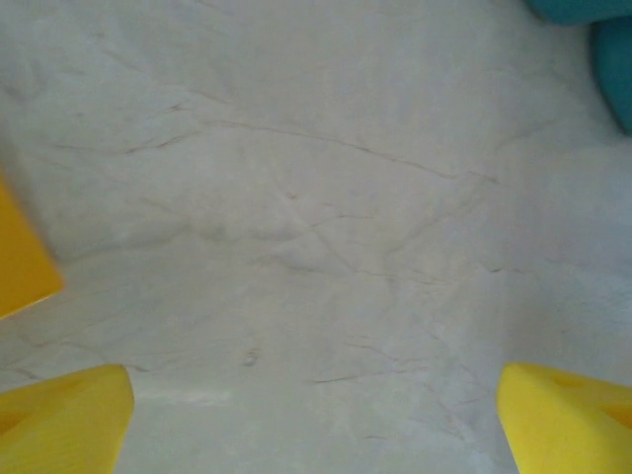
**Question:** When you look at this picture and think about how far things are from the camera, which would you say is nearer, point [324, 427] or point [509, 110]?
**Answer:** Point [324, 427]

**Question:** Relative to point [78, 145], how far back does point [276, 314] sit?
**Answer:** 4.4 cm

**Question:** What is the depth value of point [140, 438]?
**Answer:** 12.5 cm

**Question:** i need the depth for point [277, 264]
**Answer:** 14.4 cm

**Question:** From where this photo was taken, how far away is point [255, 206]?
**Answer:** 13.5 cm

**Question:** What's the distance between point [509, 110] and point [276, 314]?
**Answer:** 17.0 cm

